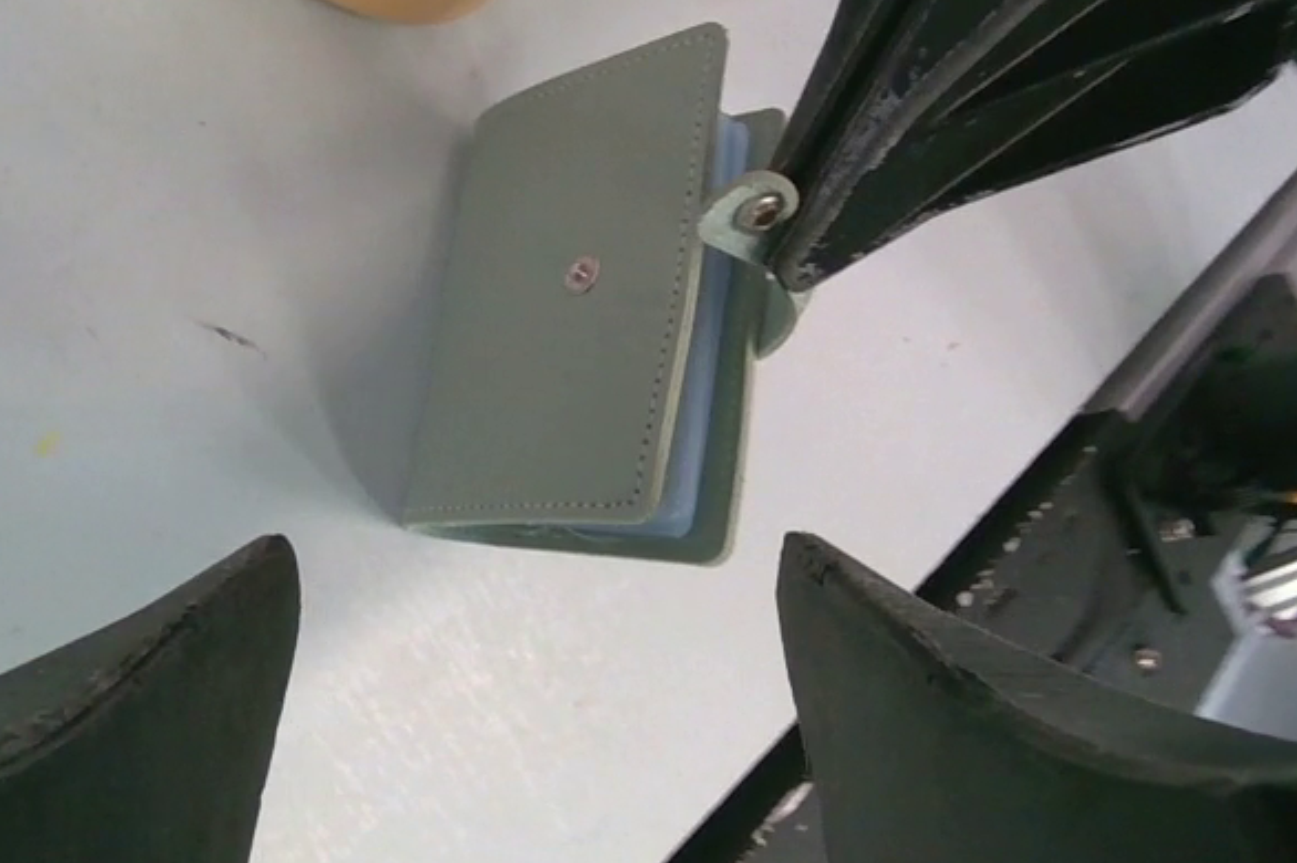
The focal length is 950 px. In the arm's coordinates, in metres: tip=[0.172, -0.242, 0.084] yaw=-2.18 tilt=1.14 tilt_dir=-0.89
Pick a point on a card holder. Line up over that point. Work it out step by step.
Card holder: pixel (558, 445)
Where the gripper would land: (363, 575)
Gap right in the picture ≈ 0.018 m
Gap up in the picture ≈ 0.023 m
Picture right, in the arm's axes = (cos(yaw), sin(yaw)) = (cos(-2.18), sin(-2.18)) = (-0.572, -0.820)
Picture up, in the arm's axes = (-sin(yaw), cos(yaw)) = (0.820, -0.572)
Move = gap right × picture right + gap up × picture up = 0.018 × (-0.572, -0.820) + 0.023 × (0.820, -0.572) = (0.009, -0.028) m
New position = tip + move = (0.172, -0.242) + (0.009, -0.028) = (0.181, -0.270) m
Length of the move = √(0.009² + (-0.028)²) = 0.029 m
Already lined up (within 0.02 m)? 0.029 ≥ 0.02, so no
